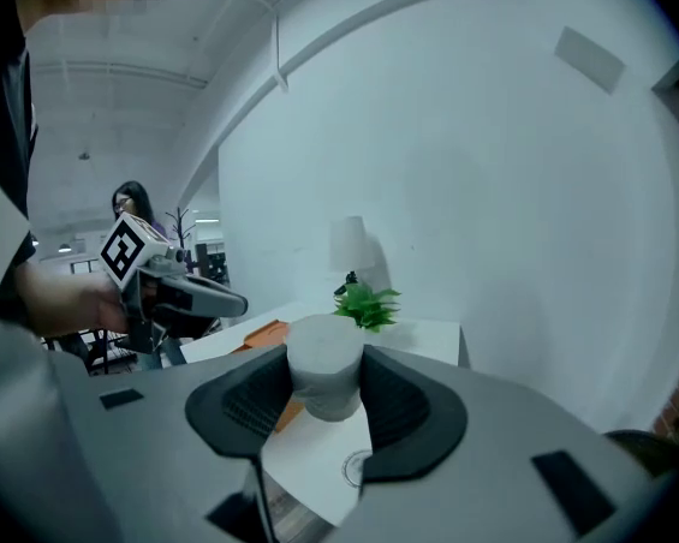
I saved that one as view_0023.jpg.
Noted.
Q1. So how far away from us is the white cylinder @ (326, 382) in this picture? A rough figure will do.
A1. Around 9 centimetres.

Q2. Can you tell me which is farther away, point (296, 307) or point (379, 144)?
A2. Point (296, 307).

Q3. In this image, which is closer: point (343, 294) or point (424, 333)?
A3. Point (424, 333).

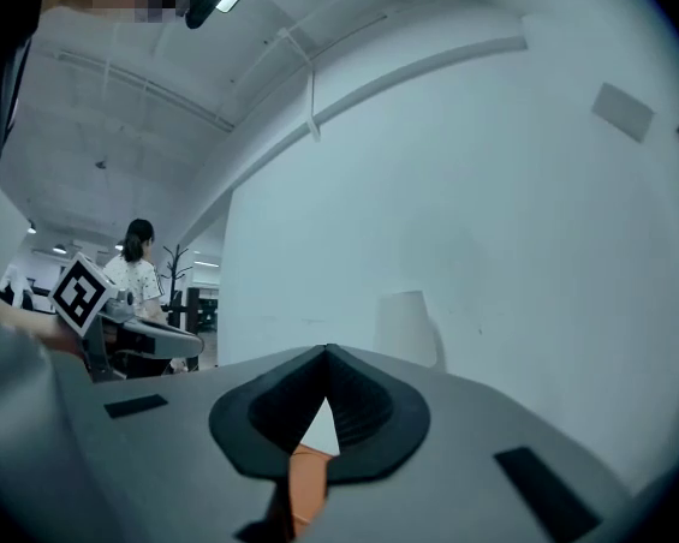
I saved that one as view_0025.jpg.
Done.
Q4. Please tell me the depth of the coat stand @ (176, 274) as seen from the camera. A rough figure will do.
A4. Around 165 centimetres.

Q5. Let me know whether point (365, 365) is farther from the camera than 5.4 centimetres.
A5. Yes.

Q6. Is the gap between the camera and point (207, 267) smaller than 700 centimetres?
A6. Yes.

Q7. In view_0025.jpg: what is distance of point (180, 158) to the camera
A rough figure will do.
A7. Around 228 centimetres.

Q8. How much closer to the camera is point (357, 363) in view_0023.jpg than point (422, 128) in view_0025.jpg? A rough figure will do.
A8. 46 centimetres.

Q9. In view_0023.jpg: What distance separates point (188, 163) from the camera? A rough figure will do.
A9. Around 186 centimetres.

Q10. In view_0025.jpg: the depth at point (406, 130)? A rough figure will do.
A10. Around 59 centimetres.

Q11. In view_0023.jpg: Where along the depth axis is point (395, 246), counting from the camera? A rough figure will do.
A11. Around 65 centimetres.

